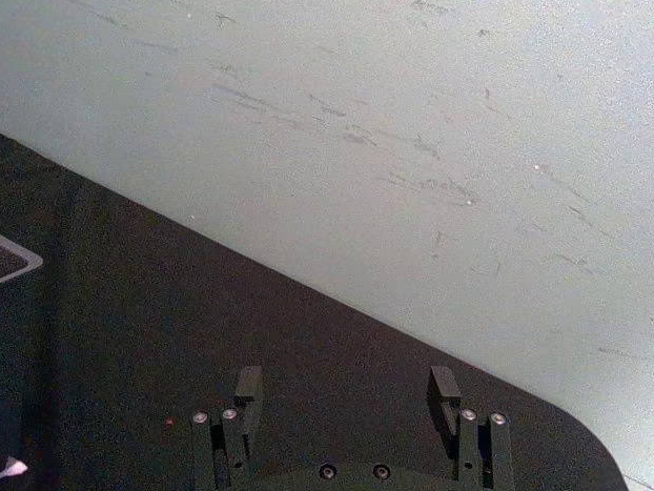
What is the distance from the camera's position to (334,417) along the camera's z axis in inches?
12.15

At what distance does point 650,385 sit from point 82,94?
66.2 cm

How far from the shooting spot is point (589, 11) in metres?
0.307

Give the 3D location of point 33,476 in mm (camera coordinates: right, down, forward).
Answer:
(-151, 119, 210)

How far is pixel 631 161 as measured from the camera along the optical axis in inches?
13.16

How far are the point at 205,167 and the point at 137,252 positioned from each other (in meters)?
0.117

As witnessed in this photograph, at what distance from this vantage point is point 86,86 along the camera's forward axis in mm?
453

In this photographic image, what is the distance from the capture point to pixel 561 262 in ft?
1.241

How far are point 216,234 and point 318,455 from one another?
278mm

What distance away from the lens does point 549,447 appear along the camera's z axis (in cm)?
36.3

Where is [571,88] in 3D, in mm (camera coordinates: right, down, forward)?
(195, -125, 328)

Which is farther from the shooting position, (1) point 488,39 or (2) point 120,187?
(2) point 120,187

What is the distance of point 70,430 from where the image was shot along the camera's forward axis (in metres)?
0.235

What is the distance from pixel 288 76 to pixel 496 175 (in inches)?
8.33

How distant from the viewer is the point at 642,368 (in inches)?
15.42

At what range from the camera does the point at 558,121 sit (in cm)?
33.9

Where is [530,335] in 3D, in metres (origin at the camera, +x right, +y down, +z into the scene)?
(0.203, 0.091, 0.411)

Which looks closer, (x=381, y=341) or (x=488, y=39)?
(x=488, y=39)

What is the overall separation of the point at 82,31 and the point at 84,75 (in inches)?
1.72

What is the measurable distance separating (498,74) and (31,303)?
404 mm

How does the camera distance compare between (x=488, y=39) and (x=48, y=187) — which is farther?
(x=48, y=187)
